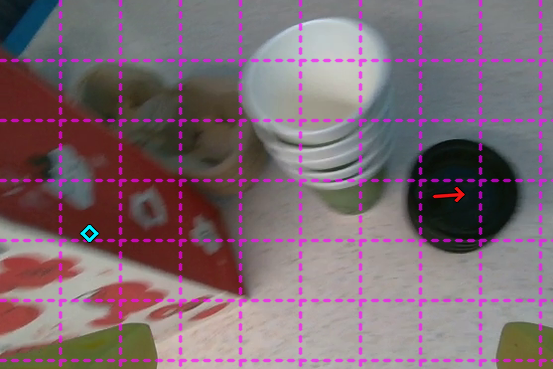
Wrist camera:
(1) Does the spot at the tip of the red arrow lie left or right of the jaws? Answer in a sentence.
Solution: For alignment with the spot at the tip of the red arrow, the direction of travel is right.
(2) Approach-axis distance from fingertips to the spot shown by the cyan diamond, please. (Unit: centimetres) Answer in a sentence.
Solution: Counting only the direction the gripper points, the spot shown by the cyan diamond is ahead of the jaw tips by 10.6 cm.
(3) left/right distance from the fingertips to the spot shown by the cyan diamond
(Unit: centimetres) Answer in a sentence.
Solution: The arm's lateral step to align the jaws with the spot shown by the cyan diamond is 12.3 cm left.
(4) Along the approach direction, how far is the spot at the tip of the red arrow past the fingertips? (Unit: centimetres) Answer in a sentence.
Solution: Depth-wise, along the approach, the spot at the tip of the red arrow lies in front of the fingers by 23.0 cm.
